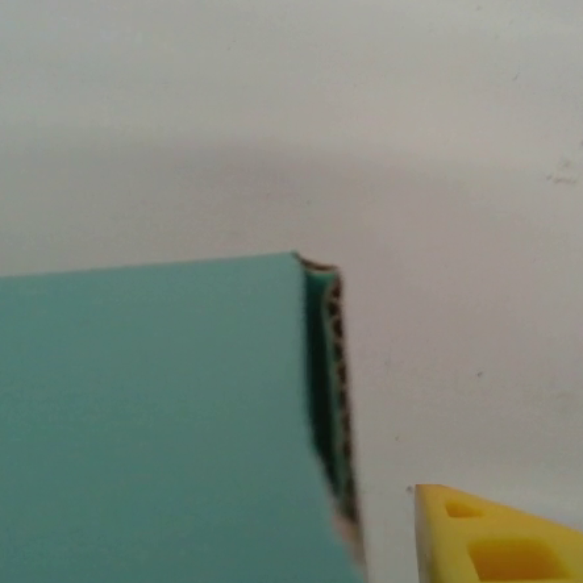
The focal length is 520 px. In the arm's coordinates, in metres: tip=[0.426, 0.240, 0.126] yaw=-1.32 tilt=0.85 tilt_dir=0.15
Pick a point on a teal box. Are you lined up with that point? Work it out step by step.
Teal box: pixel (140, 415)
Going straight down, the gripper lands at: (338, 517)
Offset right in the picture: about -0.054 m
Offset up in the picture: about 0.023 m
Picture right, in the arm's axes = (cos(yaw), sin(yaw)) = (cos(-1.32), sin(-1.32)) = (0.248, -0.969)
Picture up, in the arm's axes = (-sin(yaw), cos(yaw)) = (0.969, 0.248)
Move = offset right * picture right + offset up * picture up = -0.054 * (0.248, -0.969) + 0.023 * (0.969, 0.248) = (0.009, 0.058) m
New position = tip + move = (0.426, 0.240) + (0.009, 0.058) = (0.435, 0.298) m
Length of the move = sqrt(0.009^2 + 0.058^2) = 0.059 m
Lined up (within 0.02 m)? 0.059 >= 0.02, so no
